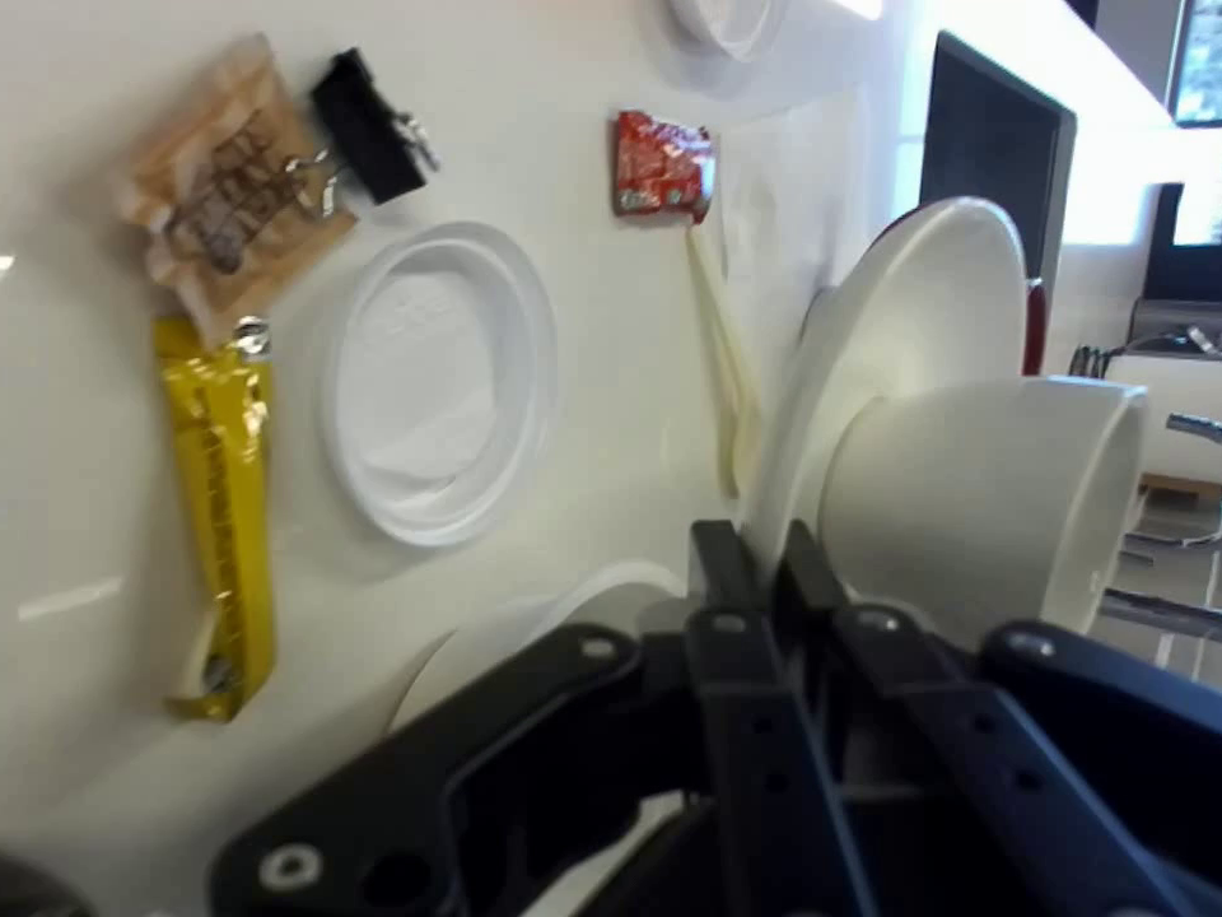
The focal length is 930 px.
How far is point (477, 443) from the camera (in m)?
0.296
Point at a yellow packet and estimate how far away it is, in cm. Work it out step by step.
Location: (218, 380)
Edges: (212, 352), (225, 719)
Apparent span = sqrt((225 - 212)^2 + (719 - 352)^2) = 367 px
Physical span: about 8.6 cm
Distance = focal length * physical span / apparent span = 930 * 8.6 / 367 = 21.8 cm
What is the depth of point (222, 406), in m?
0.215
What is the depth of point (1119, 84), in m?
1.166
